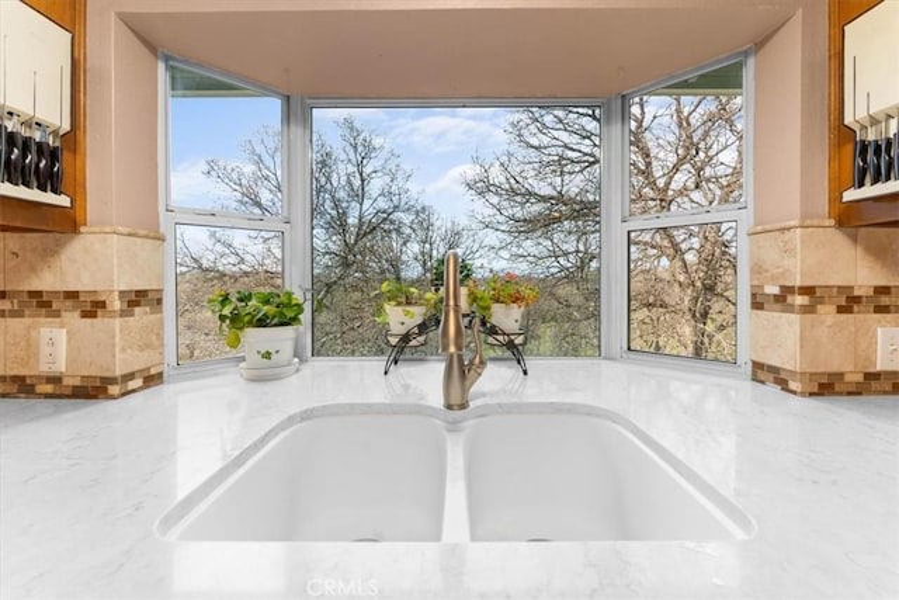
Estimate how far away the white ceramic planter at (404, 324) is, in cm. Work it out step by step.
Opposite edges: (384, 310), (427, 310)
Actual size ≈ 15.4 cm
Size in the image = 427 − 384 = 43 px
Focal length ≈ 450 px
Depth = focal length × actual size / size in the image = 450 × 15.4 / 43 = 161.2 cm
